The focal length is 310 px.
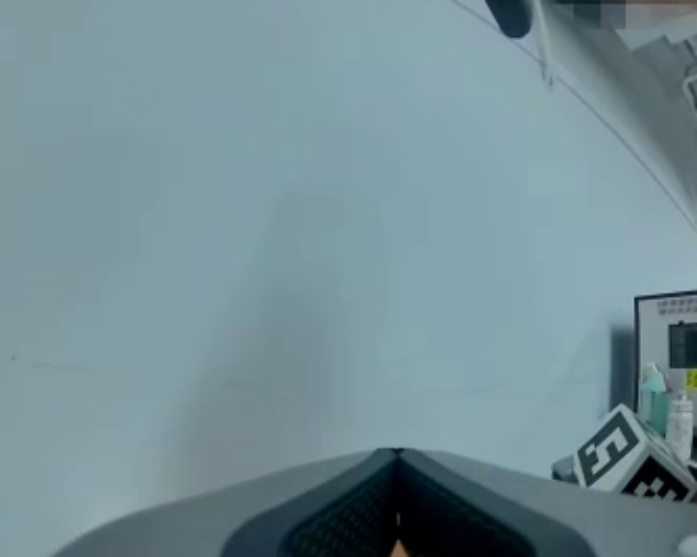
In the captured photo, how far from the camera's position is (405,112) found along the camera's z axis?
0.654 metres

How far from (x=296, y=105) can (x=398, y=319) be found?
444 millimetres

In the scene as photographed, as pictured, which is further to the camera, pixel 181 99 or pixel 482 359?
pixel 482 359

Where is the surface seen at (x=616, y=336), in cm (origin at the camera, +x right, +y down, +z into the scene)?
(94.6, 20.0, 87.9)

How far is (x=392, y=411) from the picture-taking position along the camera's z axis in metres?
0.536

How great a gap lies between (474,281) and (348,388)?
1.165ft

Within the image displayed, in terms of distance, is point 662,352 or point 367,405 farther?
point 662,352

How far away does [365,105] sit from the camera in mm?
618

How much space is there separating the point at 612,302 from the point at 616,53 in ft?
7.043

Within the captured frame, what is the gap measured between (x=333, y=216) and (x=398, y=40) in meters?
0.526

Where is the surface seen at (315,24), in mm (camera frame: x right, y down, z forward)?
(-89, -563, 605)

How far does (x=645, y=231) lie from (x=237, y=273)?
5.725 feet

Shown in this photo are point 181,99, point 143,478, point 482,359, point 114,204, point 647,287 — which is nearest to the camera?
point 143,478

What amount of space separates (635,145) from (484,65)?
1.296m

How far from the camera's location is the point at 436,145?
0.674 metres

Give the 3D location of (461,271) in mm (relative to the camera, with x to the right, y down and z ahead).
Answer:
(239, -17, 642)

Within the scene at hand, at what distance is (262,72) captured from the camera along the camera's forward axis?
0.545 meters

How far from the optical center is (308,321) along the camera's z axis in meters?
0.510

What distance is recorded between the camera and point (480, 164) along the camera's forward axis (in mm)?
718

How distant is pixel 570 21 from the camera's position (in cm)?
125.8

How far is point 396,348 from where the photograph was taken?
559 mm

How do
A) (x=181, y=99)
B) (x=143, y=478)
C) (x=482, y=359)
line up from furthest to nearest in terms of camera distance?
(x=482, y=359) → (x=181, y=99) → (x=143, y=478)

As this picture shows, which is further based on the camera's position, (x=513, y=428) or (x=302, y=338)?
(x=513, y=428)
